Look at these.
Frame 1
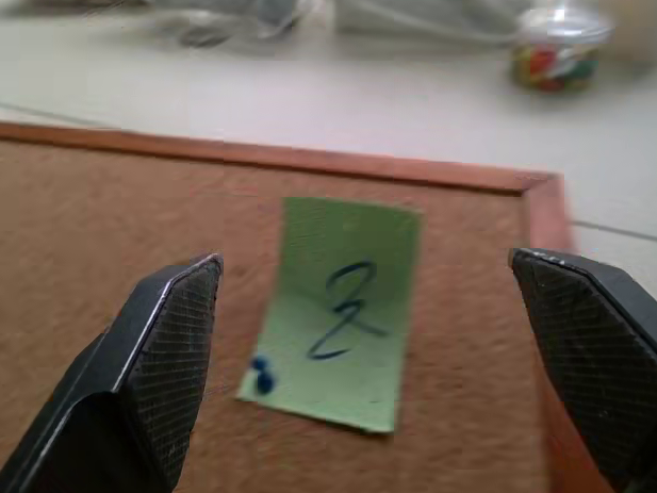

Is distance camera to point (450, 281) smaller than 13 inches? Yes
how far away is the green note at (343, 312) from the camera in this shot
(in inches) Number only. 6.2
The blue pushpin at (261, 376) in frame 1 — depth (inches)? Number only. 5.6
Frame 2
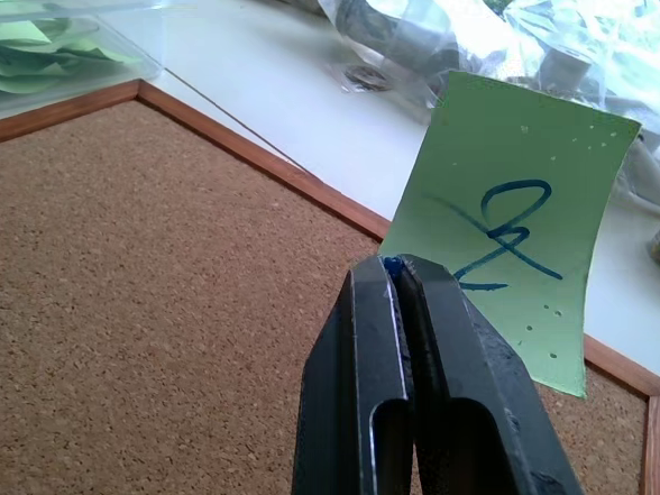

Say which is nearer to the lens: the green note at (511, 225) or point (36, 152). green note at (511, 225)
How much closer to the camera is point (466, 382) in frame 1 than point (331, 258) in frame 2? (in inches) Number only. 4.1
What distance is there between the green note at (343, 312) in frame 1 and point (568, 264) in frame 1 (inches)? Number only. 3.5
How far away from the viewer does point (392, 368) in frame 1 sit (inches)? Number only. 5.5
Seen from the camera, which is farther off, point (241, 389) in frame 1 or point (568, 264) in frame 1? point (241, 389) in frame 1
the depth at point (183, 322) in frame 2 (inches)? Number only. 7.5
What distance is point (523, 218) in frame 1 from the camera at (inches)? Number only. 7.6
